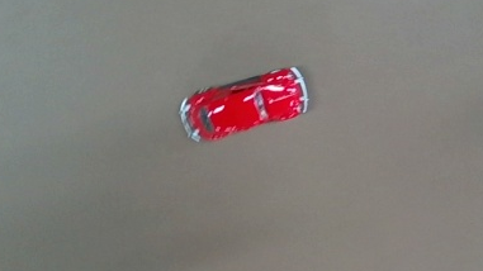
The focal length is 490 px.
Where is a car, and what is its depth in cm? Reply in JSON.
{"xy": [216, 113], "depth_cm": 44.0}
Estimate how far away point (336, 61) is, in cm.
45.8
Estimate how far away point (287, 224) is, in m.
0.519
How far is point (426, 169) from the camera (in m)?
0.509
